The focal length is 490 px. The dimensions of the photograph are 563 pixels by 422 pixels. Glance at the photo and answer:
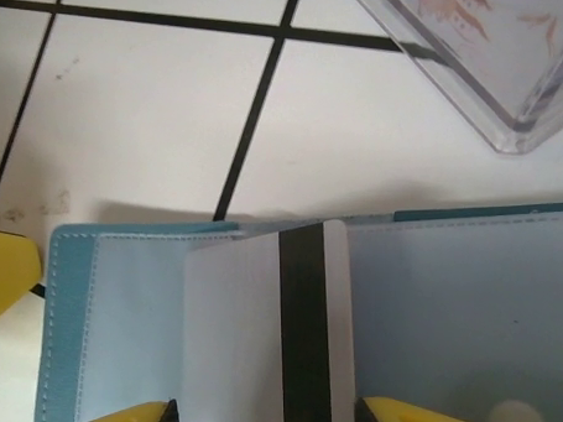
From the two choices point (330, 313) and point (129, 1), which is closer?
point (330, 313)

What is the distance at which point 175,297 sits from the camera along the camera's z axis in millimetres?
131

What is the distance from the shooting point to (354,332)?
10.9cm

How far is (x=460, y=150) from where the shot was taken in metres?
0.120

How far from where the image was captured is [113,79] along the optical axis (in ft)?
0.556

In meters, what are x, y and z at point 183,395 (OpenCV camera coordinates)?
(-0.025, 0.047, 0.121)

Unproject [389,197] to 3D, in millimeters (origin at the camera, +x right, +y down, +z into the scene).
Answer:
(27, -3, 124)

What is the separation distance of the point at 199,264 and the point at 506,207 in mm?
75

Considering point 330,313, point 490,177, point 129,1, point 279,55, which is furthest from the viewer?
point 129,1

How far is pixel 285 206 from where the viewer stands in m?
0.135

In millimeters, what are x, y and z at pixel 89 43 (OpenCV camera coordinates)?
(-70, -60, 177)

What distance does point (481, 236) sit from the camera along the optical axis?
0.347ft

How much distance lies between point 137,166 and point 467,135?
9.8 centimetres

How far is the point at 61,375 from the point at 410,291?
0.100 m

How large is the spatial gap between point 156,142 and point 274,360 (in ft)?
0.282

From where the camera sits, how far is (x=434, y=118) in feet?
0.407

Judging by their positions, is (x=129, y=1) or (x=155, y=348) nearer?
(x=155, y=348)

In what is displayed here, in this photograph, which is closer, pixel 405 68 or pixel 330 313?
pixel 330 313

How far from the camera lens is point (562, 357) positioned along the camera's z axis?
0.321ft

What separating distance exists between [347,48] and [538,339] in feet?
0.284

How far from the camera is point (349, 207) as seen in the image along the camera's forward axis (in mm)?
128

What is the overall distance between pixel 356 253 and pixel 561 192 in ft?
0.151

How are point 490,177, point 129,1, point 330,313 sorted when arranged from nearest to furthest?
1. point 330,313
2. point 490,177
3. point 129,1
